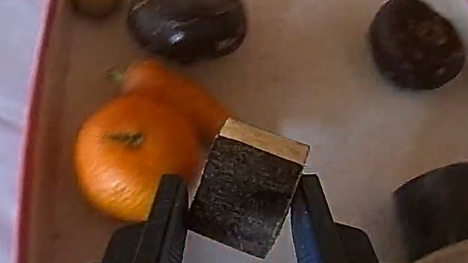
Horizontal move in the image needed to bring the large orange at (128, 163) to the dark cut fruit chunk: right.
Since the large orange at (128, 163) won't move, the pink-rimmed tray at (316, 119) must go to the left in the image to meet it.
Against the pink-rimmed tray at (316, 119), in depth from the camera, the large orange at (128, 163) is closer.
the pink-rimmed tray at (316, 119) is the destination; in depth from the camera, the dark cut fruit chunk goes farther
